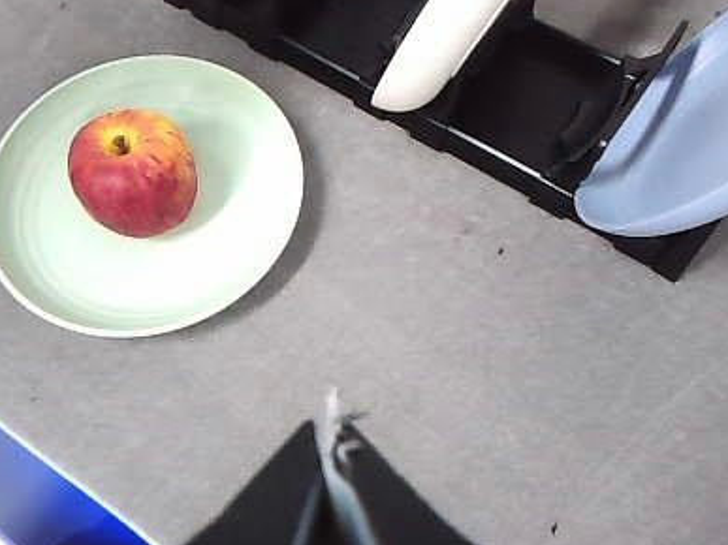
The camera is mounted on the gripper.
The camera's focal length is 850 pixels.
Which is wider when you consider the real objects, the green plate at (94,280) or the apple?
Options: the apple | the green plate
the green plate

What 3D move in camera directions (left/right, up/down, forward/back) takes the apple at (132,170) to the position of the green plate at (94,280)?
Options: 3.3 cm to the left; 6.2 cm down; 4.3 cm forward | 3.3 cm to the right; 6.2 cm up; 4.3 cm forward | 3.3 cm to the right; 6.2 cm down; 4.3 cm forward | 3.3 cm to the left; 6.2 cm up; 4.3 cm forward
3.3 cm to the left; 6.2 cm down; 4.3 cm forward

